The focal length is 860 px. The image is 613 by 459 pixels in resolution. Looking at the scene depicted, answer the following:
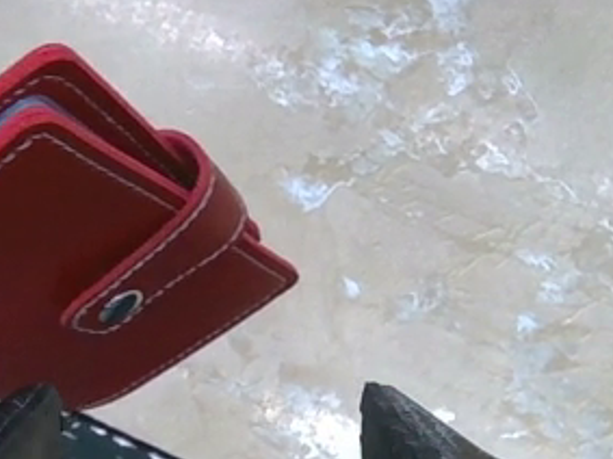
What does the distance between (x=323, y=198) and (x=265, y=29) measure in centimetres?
8.0

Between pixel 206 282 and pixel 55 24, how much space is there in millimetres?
263

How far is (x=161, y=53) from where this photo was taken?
396 mm

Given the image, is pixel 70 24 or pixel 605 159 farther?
pixel 70 24

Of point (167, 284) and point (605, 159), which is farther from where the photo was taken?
point (605, 159)

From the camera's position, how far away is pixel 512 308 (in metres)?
0.377

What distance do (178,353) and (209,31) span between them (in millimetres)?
222

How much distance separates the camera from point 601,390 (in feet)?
1.223

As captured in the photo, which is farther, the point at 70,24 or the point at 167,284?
the point at 70,24

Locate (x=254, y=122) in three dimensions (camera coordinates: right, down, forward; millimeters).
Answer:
(-24, -48, 391)

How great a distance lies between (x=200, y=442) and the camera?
39.7cm

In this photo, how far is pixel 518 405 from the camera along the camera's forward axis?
378 mm

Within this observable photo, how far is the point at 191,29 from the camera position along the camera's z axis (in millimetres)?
394

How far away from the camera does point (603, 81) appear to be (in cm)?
37.0

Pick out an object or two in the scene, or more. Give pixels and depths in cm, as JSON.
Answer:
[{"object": "holder", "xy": [27, 250], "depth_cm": 14.3}]

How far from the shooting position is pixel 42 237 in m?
0.143

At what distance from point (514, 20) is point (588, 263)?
0.349 ft

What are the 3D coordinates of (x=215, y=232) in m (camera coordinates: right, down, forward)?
(-0.018, 0.001, 0.169)
